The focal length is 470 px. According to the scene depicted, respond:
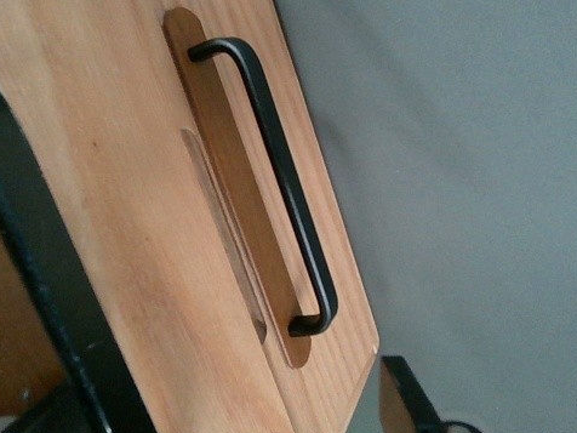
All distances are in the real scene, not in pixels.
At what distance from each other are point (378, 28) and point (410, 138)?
0.082 meters

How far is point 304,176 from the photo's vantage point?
1.101 ft

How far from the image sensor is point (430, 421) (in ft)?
0.344

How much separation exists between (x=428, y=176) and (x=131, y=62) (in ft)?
0.785

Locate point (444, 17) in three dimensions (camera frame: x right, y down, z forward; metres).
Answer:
(0.102, -0.131, 0.308)

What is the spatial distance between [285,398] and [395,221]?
0.173m

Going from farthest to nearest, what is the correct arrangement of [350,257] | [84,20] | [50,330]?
1. [350,257]
2. [84,20]
3. [50,330]

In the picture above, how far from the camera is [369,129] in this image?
0.355 meters

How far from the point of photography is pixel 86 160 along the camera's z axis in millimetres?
152

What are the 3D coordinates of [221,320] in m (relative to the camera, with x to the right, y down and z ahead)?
(-0.030, 0.046, 0.206)

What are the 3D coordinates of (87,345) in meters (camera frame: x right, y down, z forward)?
(-0.044, 0.028, 0.101)

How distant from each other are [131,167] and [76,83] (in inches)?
1.37

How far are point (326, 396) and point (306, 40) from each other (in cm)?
25.3

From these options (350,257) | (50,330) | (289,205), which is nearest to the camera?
(50,330)

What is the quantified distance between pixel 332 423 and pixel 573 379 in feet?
0.639

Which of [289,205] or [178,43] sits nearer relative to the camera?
[178,43]

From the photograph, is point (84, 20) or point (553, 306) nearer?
point (84, 20)

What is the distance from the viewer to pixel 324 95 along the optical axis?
1.179 feet

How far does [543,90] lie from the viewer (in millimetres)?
301

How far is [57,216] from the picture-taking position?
0.100 metres

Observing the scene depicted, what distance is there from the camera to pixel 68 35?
0.504ft

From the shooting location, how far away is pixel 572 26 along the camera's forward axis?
28.3cm
